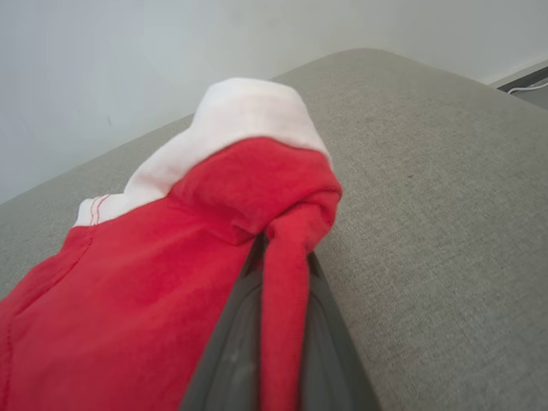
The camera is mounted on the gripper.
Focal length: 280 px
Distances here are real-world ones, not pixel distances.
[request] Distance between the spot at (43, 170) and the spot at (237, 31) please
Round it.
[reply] 17 inches.
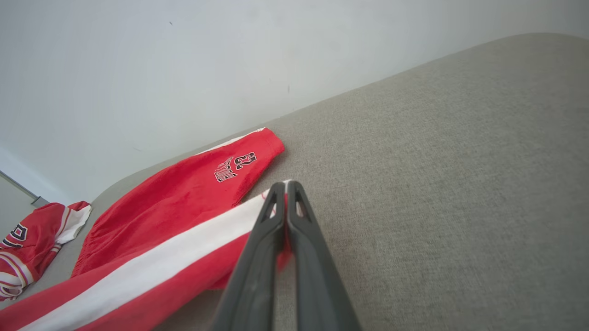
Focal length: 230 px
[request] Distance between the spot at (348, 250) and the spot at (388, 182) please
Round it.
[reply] 3 inches.
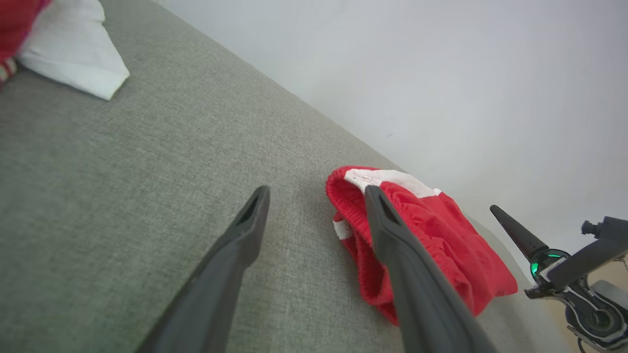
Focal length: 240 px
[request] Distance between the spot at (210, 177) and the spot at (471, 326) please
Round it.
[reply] 5 inches.
